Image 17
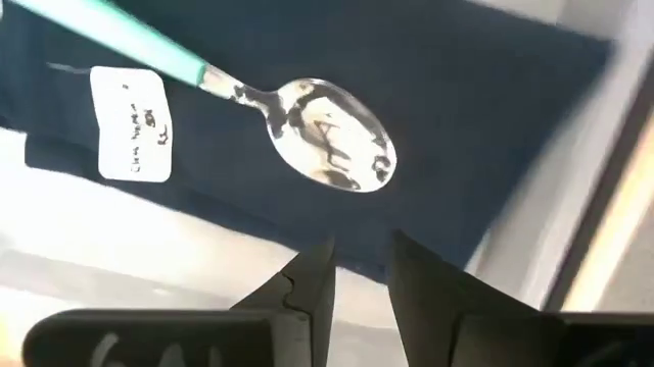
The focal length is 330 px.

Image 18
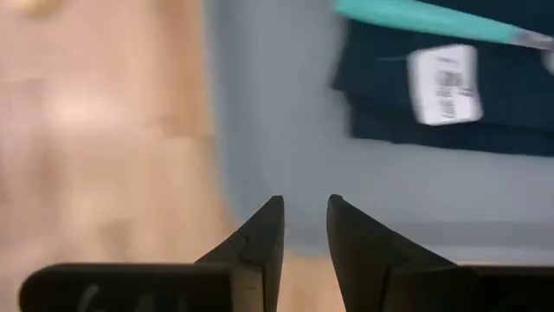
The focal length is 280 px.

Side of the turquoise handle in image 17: left.
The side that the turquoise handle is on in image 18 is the right.
